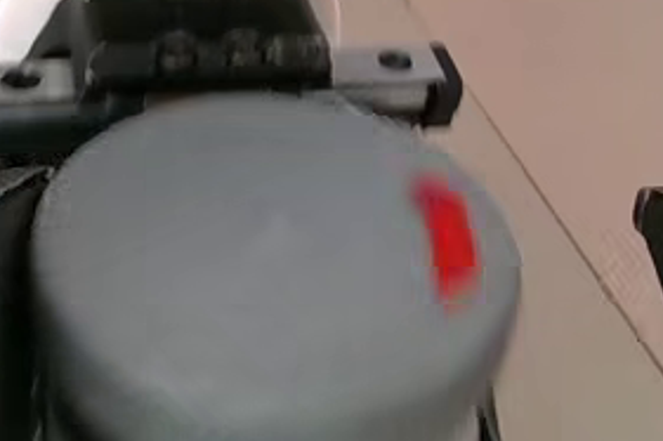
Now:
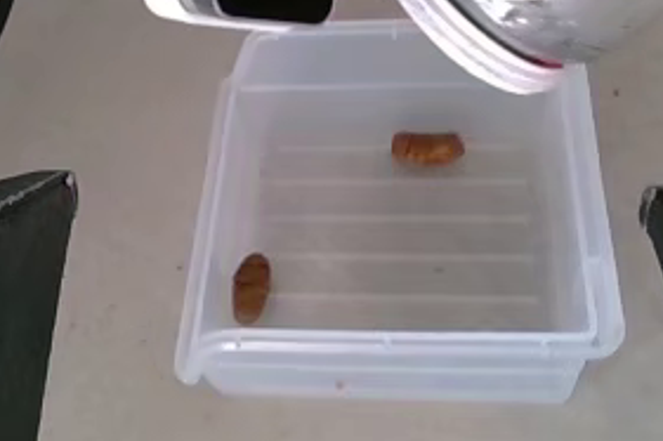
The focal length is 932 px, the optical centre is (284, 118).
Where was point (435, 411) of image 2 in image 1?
out of view
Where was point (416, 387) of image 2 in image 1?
out of view
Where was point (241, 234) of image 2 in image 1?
out of view
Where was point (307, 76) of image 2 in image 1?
out of view
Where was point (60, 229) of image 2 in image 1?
on the gripper
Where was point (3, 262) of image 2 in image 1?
on the gripper
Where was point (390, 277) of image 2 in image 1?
out of view
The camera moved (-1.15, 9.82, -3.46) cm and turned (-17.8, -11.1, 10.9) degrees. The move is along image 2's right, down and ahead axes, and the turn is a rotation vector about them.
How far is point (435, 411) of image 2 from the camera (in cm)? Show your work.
Same point in image 1: out of view, so can't triangulate
Estimated depth ≈ 24.8 cm
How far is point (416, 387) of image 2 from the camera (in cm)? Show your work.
Same point in image 1: out of view, so can't triangulate
Estimated depth ≈ 24.4 cm
